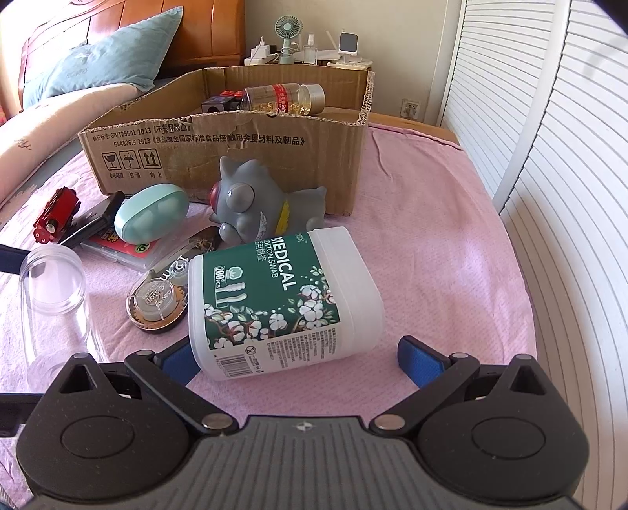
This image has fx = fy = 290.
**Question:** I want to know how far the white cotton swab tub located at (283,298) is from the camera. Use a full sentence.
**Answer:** The estimated depth of the white cotton swab tub located at (283,298) from the camera is 0.121 m.

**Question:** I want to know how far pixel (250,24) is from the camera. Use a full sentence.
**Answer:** The estimated depth of pixel (250,24) from the camera is 0.873 m.

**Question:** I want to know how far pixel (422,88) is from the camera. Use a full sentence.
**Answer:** The estimated depth of pixel (422,88) from the camera is 1.019 m.

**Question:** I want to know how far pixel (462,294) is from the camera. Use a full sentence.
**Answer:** The estimated depth of pixel (462,294) from the camera is 0.173 m.

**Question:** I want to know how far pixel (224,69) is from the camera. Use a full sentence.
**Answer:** The estimated depth of pixel (224,69) from the camera is 0.341 m.

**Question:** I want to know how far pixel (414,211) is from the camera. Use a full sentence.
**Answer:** The estimated depth of pixel (414,211) from the camera is 0.231 m.

